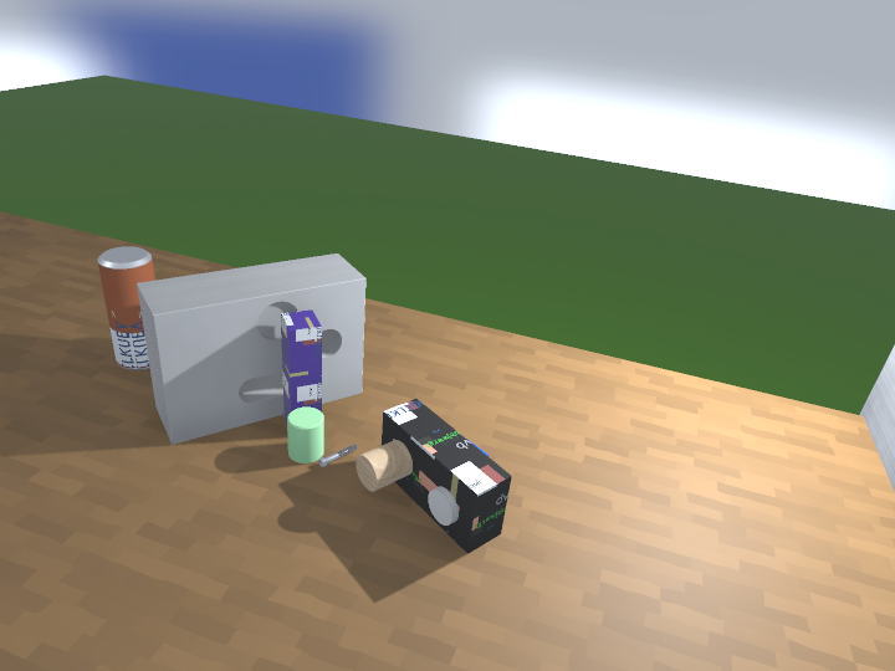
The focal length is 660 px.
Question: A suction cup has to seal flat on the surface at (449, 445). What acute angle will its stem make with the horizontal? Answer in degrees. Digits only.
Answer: 90

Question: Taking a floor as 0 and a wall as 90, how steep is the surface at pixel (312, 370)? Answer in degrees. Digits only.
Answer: 90

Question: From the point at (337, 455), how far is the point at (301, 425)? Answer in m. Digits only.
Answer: 0.051

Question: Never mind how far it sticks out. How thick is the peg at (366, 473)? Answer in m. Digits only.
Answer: 0.034

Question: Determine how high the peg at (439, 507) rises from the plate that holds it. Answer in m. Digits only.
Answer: 0.007

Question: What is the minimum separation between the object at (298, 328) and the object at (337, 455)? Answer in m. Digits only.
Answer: 0.041

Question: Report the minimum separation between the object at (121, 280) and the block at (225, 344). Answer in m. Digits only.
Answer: 0.074

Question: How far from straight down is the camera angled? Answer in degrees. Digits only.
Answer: 60

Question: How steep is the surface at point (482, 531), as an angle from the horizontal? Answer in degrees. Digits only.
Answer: 90

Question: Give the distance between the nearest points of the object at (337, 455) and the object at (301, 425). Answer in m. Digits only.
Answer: 0.004

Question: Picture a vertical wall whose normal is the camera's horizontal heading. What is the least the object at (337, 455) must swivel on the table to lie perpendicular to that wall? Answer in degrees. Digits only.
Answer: 44

